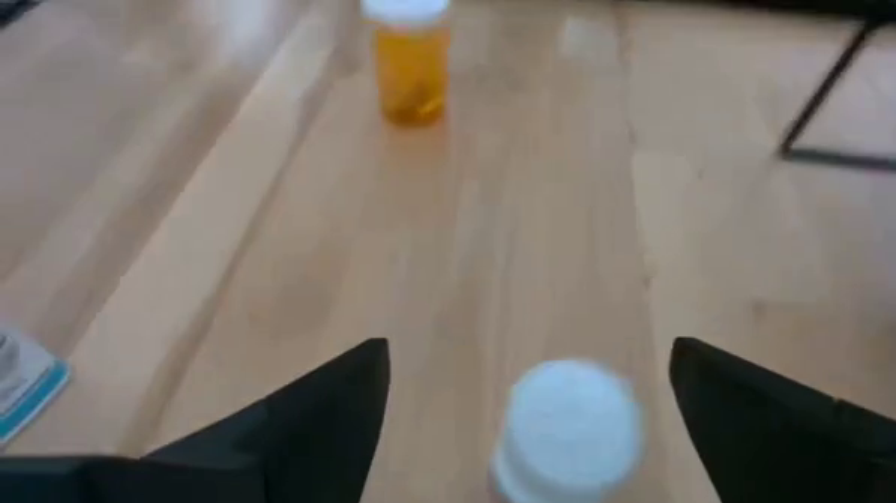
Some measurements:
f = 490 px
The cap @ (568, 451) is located 24 mm from the end effector's fingertips.
